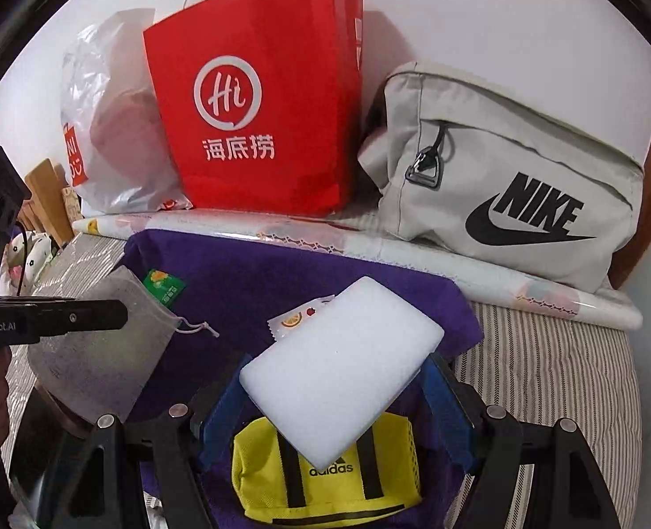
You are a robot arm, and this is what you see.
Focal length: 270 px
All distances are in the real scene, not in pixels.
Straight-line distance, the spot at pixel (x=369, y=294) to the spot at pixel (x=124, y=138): 37.2 cm.
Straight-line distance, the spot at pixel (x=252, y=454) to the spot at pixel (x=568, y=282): 31.0 cm.
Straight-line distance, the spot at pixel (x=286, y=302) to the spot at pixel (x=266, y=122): 17.7 cm.
